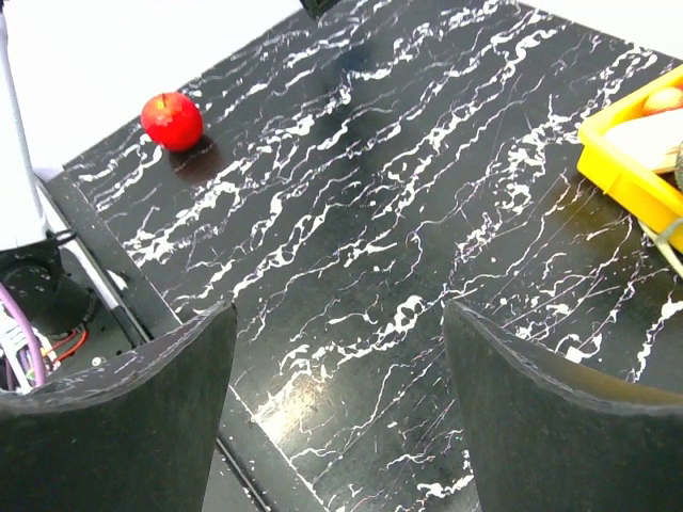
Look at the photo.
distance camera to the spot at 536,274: 43.3 centimetres
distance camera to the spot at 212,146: 59.8 centimetres
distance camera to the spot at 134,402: 7.6 centimetres
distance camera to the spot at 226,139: 60.2 centimetres
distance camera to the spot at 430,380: 39.6 centimetres
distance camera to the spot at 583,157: 46.2 centimetres
